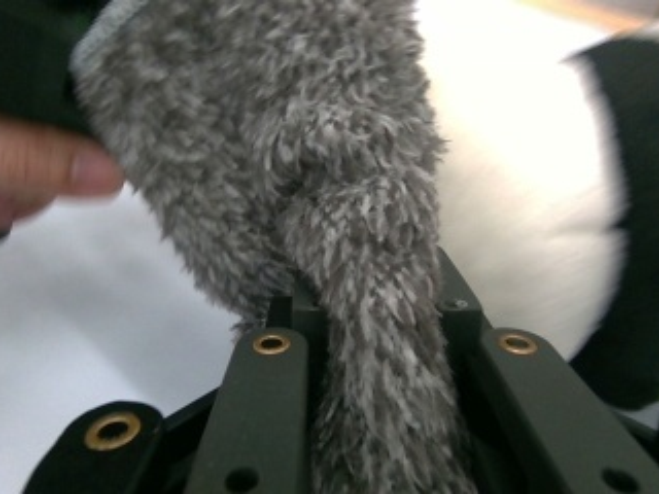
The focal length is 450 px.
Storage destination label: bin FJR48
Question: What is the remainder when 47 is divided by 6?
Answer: The remainder is 5

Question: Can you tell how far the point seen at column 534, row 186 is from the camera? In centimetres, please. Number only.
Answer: 13.1

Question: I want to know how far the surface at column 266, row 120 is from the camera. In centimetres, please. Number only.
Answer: 8.1

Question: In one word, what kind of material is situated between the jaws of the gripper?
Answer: Fur

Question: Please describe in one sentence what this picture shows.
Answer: A close view from a gripper shows grey, furry material between its dark jaws, with a person's fingertip at the left and a blurry white and black object at the right.

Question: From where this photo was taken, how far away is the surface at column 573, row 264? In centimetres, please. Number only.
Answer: 13.1

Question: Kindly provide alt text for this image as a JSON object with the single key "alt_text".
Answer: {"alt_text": "Grey plush material between the dark jaws of a gripper, with a fingertip and a blurred white and black object nearby"}

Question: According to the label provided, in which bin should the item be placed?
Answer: Bin FJR48

